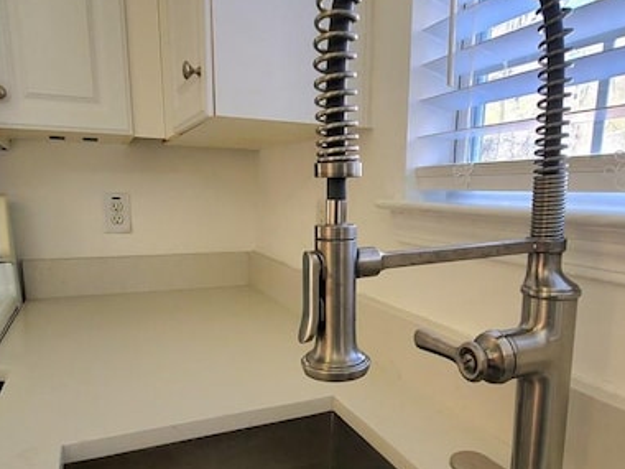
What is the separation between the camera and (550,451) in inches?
16.8

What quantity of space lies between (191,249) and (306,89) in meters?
0.93

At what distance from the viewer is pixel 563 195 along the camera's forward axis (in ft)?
1.42

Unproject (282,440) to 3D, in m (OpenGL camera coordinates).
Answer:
(-0.05, -0.36, -0.80)

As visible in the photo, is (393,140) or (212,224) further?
(212,224)

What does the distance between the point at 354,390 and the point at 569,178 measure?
1.61ft

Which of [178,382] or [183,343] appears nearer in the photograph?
[178,382]

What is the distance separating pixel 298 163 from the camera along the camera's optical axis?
1325 mm

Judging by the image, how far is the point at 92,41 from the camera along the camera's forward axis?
1.27m

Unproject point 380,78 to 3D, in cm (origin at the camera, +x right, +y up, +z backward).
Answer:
(14, 29, -90)

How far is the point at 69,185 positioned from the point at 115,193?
12 cm

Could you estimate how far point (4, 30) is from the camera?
1206mm

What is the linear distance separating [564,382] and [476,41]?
0.56 metres

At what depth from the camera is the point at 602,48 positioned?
0.56 metres

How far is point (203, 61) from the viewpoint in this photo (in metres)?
0.87

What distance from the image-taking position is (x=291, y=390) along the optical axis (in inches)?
31.8

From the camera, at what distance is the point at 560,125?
420 mm

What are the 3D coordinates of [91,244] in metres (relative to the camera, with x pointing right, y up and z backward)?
(-0.69, -0.04, -1.57)

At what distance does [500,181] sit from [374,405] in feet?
1.34

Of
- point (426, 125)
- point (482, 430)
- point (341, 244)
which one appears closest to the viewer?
point (341, 244)

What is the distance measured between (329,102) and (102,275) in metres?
1.40

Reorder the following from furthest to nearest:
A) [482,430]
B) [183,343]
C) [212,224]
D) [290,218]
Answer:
1. [212,224]
2. [290,218]
3. [183,343]
4. [482,430]
